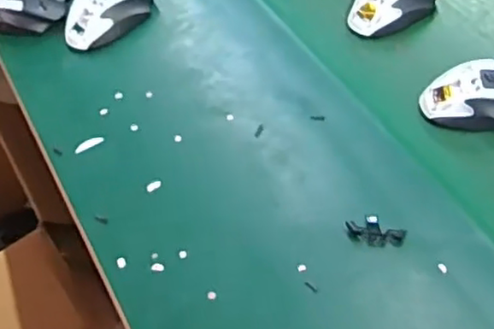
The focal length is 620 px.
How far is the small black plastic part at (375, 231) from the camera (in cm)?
55.5
